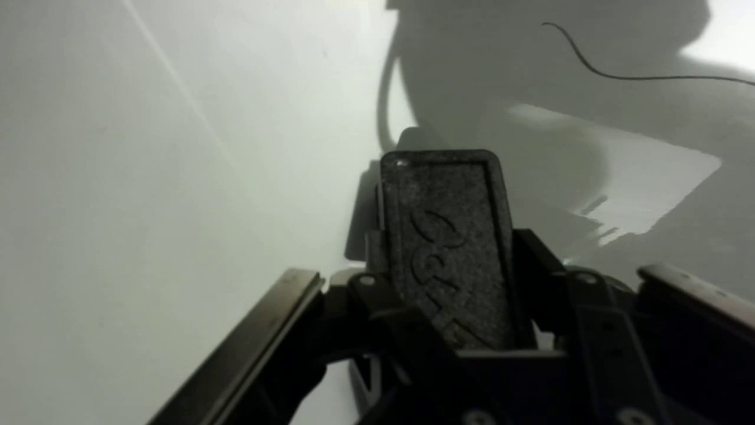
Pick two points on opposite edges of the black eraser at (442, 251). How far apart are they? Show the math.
Actual span ≈ 4.4 cm
Endpoints: (388, 262), (511, 238)
Span in pixels = √((511 − 388)² + (262 − 238)²) = 125 px
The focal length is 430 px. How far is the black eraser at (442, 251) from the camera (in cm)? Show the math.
Distance from the camera = focal length × actual span ÷ span in pixels = 430 × 4.4 ÷ 125 = 15.1 cm
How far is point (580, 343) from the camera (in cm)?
9.1
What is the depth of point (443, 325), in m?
0.14
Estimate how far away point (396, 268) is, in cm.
14.3
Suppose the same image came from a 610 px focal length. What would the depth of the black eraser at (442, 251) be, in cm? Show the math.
Distance from the camera = focal length × actual span ÷ span in pixels = 610 × 4.4 ÷ 125 = 21.5 cm
